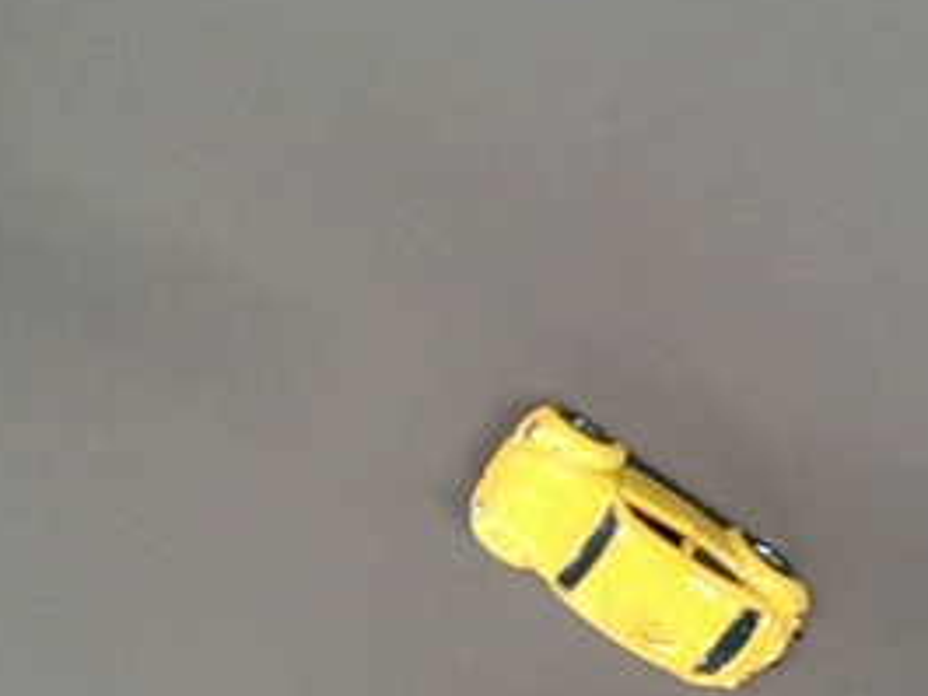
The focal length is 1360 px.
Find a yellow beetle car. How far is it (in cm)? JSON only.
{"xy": [572, 508], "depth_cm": 39.3}
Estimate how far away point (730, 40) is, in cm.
36.9
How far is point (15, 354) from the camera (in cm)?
42.8
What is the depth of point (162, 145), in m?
0.40
